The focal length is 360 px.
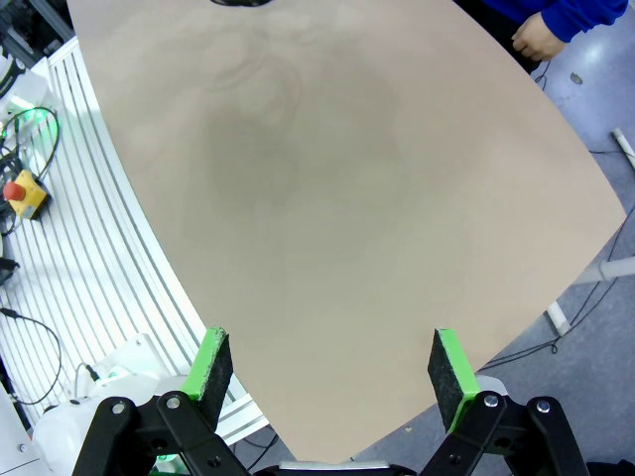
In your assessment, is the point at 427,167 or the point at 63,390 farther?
the point at 63,390

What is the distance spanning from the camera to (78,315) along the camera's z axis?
57.3 centimetres

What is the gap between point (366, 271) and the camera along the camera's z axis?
421mm

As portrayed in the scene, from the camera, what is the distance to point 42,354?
0.562m

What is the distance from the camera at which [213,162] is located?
1.485 ft

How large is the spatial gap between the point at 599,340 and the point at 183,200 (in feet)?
5.502

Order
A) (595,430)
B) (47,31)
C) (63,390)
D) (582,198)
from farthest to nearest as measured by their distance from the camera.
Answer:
1. (47,31)
2. (595,430)
3. (63,390)
4. (582,198)

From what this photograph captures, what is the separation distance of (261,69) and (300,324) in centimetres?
35.8

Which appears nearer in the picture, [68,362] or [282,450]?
[68,362]

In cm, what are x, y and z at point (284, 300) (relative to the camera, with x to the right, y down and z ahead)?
(-4.0, 6.4, 41.9)

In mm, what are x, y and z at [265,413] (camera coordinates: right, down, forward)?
(-63, 200, 396)

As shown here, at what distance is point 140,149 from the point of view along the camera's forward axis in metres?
0.463

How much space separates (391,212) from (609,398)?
5.326 feet

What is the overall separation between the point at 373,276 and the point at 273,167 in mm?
185

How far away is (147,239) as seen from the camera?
0.591 m

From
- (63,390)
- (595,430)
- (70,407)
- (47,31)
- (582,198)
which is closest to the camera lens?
(70,407)

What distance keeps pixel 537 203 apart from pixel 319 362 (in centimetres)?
35.5

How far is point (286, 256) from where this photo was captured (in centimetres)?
42.8

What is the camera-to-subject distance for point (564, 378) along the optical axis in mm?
1185

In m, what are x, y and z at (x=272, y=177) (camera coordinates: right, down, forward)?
(-0.058, -0.087, 0.445)

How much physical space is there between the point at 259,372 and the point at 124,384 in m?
0.272

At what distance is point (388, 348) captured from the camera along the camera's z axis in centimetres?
40.4

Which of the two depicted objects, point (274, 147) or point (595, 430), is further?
point (595, 430)
